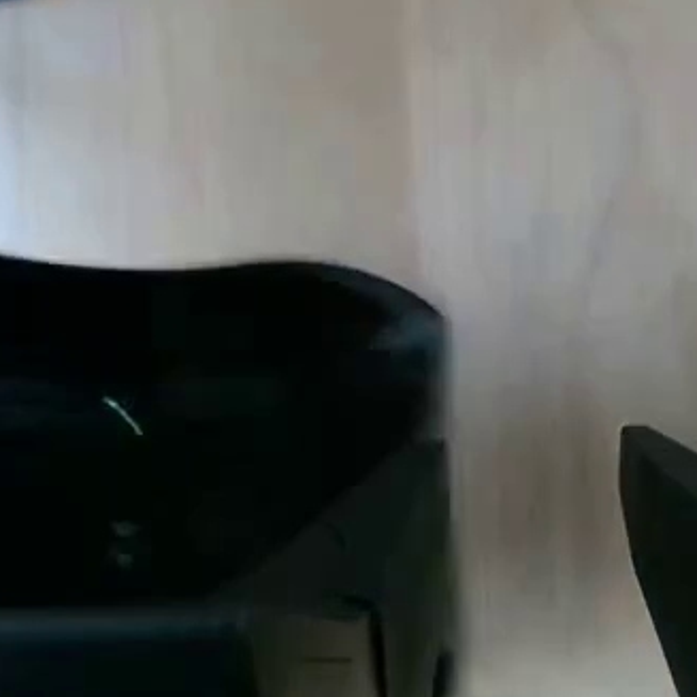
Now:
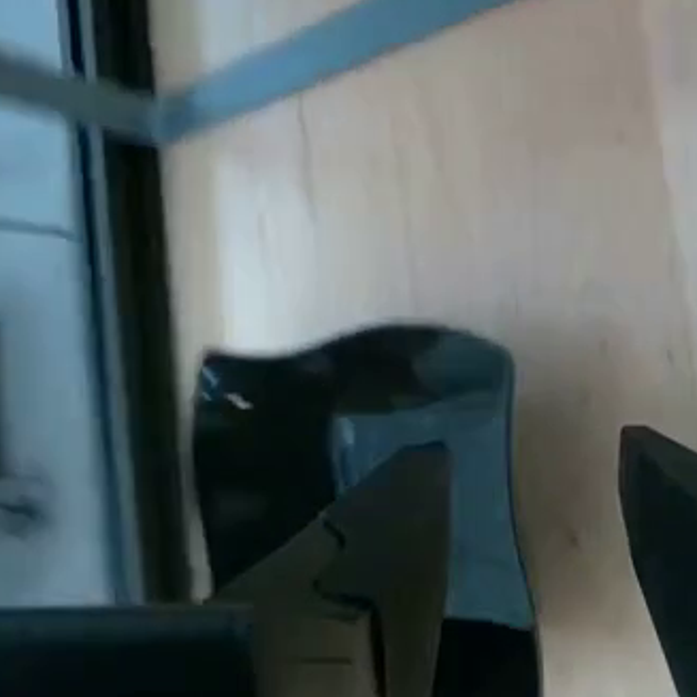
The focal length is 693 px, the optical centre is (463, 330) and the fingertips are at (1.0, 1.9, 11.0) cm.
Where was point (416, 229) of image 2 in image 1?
[141, 173]
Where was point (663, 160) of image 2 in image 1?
[409, 124]
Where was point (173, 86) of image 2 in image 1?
out of view
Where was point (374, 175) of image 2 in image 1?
[97, 106]
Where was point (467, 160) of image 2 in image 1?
[204, 100]
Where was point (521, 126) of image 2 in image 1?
[265, 68]
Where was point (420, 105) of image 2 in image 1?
[157, 30]
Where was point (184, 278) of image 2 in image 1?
out of view
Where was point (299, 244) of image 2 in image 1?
[2, 177]
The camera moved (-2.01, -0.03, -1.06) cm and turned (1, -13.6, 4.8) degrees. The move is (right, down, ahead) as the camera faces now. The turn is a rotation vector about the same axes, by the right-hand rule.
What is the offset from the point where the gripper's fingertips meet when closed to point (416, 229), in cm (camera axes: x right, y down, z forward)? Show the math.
Match in image 1: (141, 173)
Lens distortion: small
With the camera's turn undone = (141, 173) rotated by (-1, 13.6, -4.8) degrees = (315, 216)
Shift in x = 315 − 416 = -101 px
Pixels from centre = 315 − 463 = -148 px
Depth = (focal length × move right − pixels from centre × move ahead) / shift = (693 × (-2.01) − (-148) × (-1.06)) / (-101) = (-1392.93 − 156.88) / (-101) = -1549.81 / (-101) = 15.3 cm
Right of the camera = (x − centre x) × depth / focal length = (416 − 463) × 15.3 / 693 = -1.0 cm
Down from the camera = (y − centre y) × depth / focal length = (229 − 330) × 15.3 / 693 = -2.2 cm
Offset = (right, down, depth) − fingertips = (-1.0, -2.2, 15.3) − (1.0, 1.9, 11.0) = (-2.0, -4.1, 4.3) cm
Between the fingers? no
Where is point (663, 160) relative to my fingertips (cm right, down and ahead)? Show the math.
Match in image 1: (409, 124)
Lens distortion: small
With the camera's turn undone = (409, 124) rotated by (-1, 13.6, -4.8) degrees = (557, 134)
Shift in x = 557 − 663 = -106 px
Pixels from centre = 557 − 463 = 94 px
Depth = (focal length × move right − pixels from centre × move ahead) / shift = (693 × (-2.01) − 94 × (-1.06)) / (-106) = (-1392.93 − (-99.64)) / (-106) = -1293.29 / (-106) = 12.2 cm
Right of the camera = (x − centre x) × depth / focal length = (663 − 463) × 12.2 / 693 = 3.5 cm
Down from the camera = (y − centre y) × depth / focal length = (160 − 330) × 12.2 / 693 = -3.0 cm
Offset = (right, down, depth) − fingertips = (3.5, -3.0, 12.2) − (1.0, 1.9, 11.0) = (2.5, -4.9, 1.2) cm
Between the fingers? no
